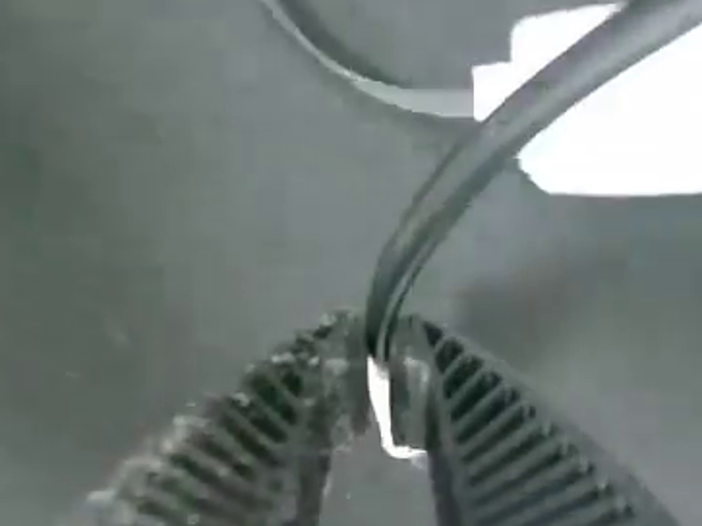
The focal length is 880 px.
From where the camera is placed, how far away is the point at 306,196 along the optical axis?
0.188 m

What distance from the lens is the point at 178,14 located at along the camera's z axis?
175 millimetres

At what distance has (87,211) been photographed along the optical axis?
19.4 centimetres

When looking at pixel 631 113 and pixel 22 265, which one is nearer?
pixel 631 113

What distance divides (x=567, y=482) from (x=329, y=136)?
103 millimetres

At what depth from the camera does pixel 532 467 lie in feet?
0.327

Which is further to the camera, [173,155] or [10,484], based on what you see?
[10,484]

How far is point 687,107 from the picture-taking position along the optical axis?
170 millimetres

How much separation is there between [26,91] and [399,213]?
80 millimetres

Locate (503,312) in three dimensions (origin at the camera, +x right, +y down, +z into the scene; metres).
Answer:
(0.034, 0.011, 0.194)

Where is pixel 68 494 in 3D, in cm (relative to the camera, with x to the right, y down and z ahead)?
(-6.8, 5.6, 22.6)

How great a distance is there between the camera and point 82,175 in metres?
0.191

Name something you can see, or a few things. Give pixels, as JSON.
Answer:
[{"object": "black cable", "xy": [600, 43]}]

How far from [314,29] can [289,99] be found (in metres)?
0.015

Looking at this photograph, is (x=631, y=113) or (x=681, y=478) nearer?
(x=631, y=113)

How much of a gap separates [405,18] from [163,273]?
7.8 cm

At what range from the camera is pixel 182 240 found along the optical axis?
0.639 ft

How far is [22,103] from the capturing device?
18.6 centimetres
